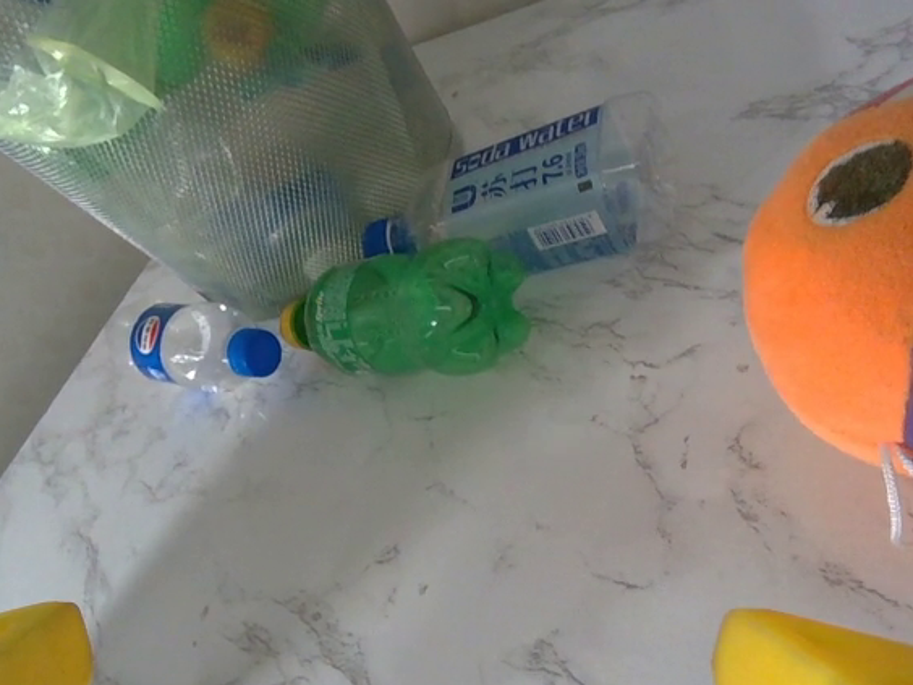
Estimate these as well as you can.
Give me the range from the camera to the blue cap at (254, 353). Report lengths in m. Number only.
0.383
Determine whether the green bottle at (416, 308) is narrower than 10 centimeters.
yes
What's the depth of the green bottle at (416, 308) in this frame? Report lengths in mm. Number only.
281
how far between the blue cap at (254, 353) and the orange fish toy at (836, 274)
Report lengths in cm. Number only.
30.1
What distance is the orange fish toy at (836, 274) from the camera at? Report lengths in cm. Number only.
14.9
